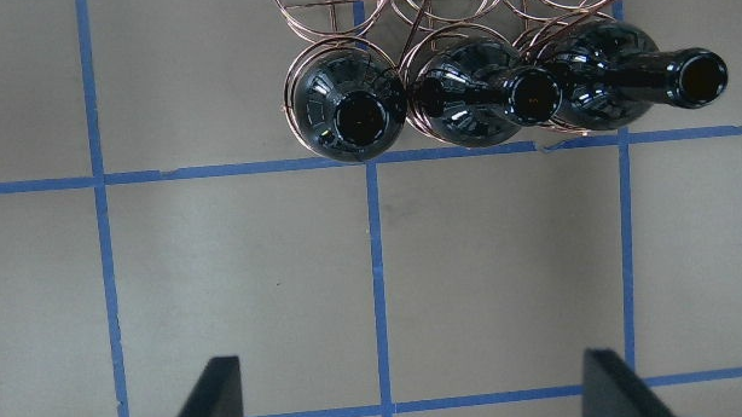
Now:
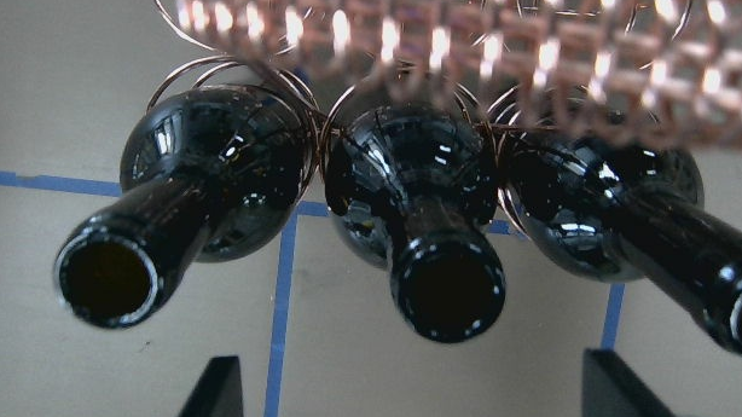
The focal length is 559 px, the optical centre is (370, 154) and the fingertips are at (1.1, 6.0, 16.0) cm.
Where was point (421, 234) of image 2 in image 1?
[507, 78]
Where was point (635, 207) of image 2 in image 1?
[620, 65]
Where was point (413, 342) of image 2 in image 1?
[480, 246]
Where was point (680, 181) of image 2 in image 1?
[643, 49]
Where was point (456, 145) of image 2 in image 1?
[504, 55]
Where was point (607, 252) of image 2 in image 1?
[613, 100]
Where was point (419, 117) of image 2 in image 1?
[473, 44]
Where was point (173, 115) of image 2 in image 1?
[318, 74]
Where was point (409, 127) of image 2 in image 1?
[468, 51]
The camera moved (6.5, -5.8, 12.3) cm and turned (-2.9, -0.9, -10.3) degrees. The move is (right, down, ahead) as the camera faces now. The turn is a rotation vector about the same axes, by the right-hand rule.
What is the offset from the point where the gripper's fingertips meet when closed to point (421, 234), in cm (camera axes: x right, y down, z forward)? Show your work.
Match in image 1: (507, 78)
Lens distortion: small
With the camera's turn undone = (507, 78) rotated by (2.9, 0.9, 10.3) degrees = (531, 76)
Parallax in y = 76 - 234 = -158 px
Pixels from centre = 76 - 154 = -78 px
Depth = (focal length * move down - pixels from centre * move ahead) / parallax = (559 * (-5.8) - (-78) * 12.3) / (-158) = (-3242.2 - (-959.4)) / (-158) = -2282.8 / (-158) = 14.4 cm
Right of the camera = (x - centre x) * depth / focal length = (421 - 370) * 14.4 / 559 = 1.3 cm
Down from the camera = (y - centre y) * depth / focal length = (234 - 154) * 14.4 / 559 = 2.1 cm
From the fingertips = (right, down, depth) - fingertips = (1.3, 2.1, 14.4) - (1.1, 6.0, 16.0) = (0.2, -3.9, -1.6) cm
Between the fingers? no
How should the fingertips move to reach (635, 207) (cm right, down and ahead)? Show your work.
Match in image 1: (620, 65)
Lens distortion: small
With the camera's turn undone = (620, 65) rotated by (2.9, 0.9, 10.3) degrees = (647, 83)
Parallax in y = 83 - 207 = -124 px
Pixels from centre = 83 - 154 = -71 px
Depth = (focal length * move down - pixels from centre * move ahead) / parallax = (559 * (-5.8) - (-71) * 12.3) / (-124) = (-3242.2 - (-873.3)) / (-124) = -2368.9 / (-124) = 19.1 cm
Right of the camera = (x - centre x) * depth / focal length = (635 - 370) * 19.1 / 559 = 9.1 cm
Down from the camera = (y - centre y) * depth / focal length = (207 - 154) * 19.1 / 559 = 1.8 cm
From the fingertips = (right, down, depth) - fingertips = (9.1, 1.8, 19.1) - (1.1, 6.0, 16.0) = (8.0, -4.2, 3.1) cm
Between the fingers? no
